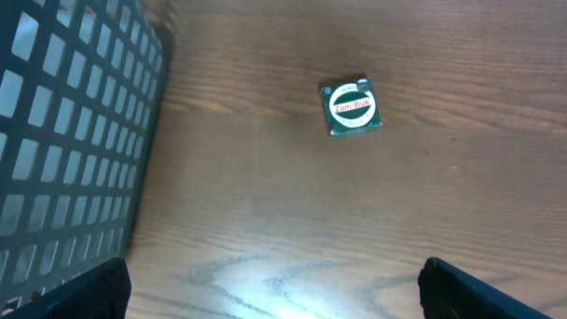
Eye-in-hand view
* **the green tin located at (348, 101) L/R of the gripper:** right
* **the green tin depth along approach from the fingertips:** 30 centimetres
